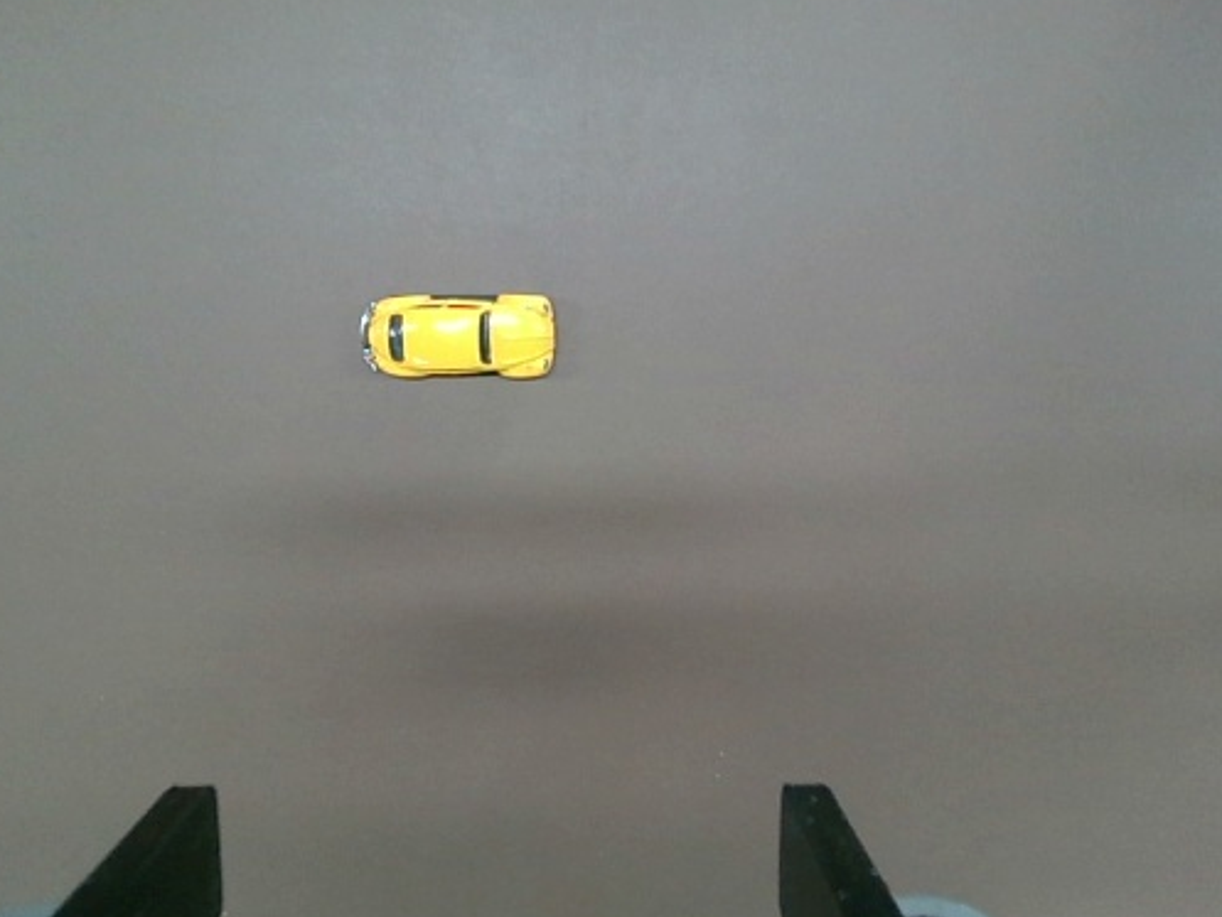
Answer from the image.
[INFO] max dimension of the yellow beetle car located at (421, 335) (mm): 108
